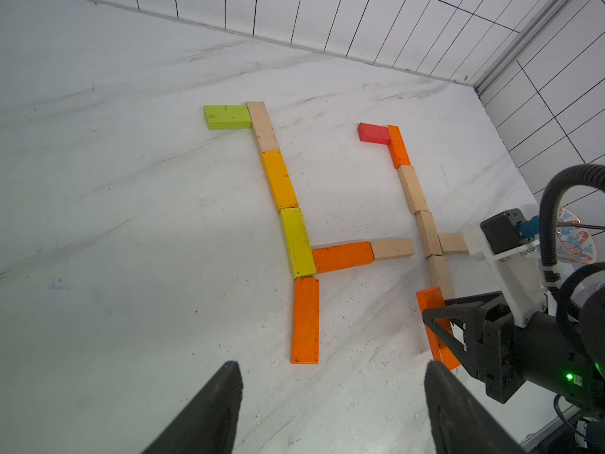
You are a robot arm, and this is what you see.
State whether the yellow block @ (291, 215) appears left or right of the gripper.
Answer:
left
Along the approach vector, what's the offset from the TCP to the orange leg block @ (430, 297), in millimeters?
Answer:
roughly 180 mm
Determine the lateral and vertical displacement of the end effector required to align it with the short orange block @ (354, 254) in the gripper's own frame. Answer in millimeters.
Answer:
right: 37 mm / down: 102 mm
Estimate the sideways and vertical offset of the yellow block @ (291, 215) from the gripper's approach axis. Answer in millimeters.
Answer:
left: 48 mm / down: 51 mm
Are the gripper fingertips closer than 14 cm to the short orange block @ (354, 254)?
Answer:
no
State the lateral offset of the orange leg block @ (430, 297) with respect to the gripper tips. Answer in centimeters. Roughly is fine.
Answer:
right: 12 cm
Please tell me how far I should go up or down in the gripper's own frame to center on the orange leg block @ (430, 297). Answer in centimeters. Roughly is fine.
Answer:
down: 12 cm
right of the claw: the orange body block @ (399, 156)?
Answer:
yes
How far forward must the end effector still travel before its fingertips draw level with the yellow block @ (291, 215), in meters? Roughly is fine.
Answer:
roughly 0.25 m
